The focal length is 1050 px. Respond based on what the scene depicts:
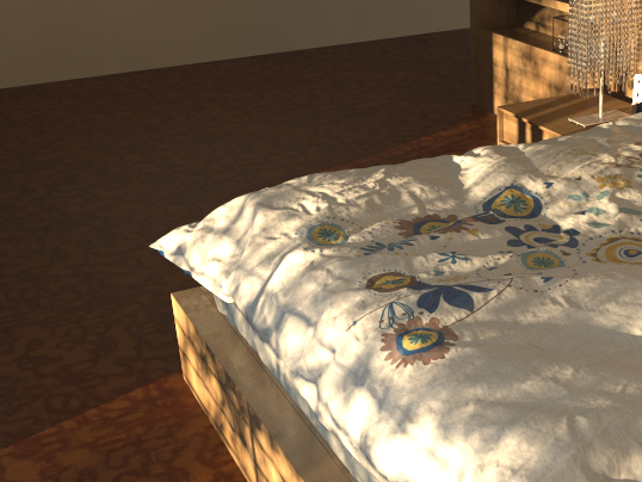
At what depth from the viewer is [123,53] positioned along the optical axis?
6.63 metres

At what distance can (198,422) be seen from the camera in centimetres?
285

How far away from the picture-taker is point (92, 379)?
3.12 metres

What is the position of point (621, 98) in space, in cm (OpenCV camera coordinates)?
(125, -60, 431)

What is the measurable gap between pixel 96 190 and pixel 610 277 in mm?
3032

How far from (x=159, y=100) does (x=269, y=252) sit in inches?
147

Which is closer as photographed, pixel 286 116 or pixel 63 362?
pixel 63 362

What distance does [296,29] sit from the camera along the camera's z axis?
6.97m

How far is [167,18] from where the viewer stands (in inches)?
262

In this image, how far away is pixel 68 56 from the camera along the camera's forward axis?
6.53 meters

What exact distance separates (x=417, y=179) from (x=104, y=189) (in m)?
2.28

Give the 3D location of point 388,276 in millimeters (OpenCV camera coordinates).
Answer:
(140, 73, 2199)

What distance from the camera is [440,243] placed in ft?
7.61

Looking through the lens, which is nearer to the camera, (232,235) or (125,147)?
(232,235)

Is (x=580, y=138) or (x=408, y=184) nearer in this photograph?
(x=408, y=184)

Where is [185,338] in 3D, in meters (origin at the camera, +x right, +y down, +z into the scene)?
(-0.36, 0.26, 2.92)

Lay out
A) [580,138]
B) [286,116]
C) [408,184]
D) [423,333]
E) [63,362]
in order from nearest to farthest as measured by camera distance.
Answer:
[423,333]
[408,184]
[580,138]
[63,362]
[286,116]

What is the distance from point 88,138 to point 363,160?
4.71 feet

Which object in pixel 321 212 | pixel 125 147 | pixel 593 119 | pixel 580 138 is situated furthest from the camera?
pixel 125 147

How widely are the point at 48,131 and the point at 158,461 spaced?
3184 millimetres

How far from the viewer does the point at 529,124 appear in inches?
159

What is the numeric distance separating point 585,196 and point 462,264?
492 mm

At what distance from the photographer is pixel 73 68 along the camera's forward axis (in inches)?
258
